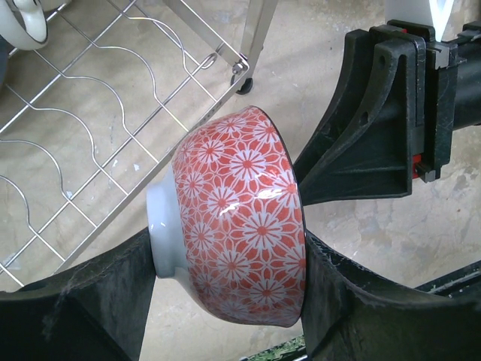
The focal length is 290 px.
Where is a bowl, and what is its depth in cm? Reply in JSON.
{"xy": [226, 216], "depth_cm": 10.7}
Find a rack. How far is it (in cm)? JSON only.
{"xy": [71, 176], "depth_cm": 29.2}
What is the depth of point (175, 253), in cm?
11.8
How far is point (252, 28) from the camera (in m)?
0.20
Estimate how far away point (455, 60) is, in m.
0.15
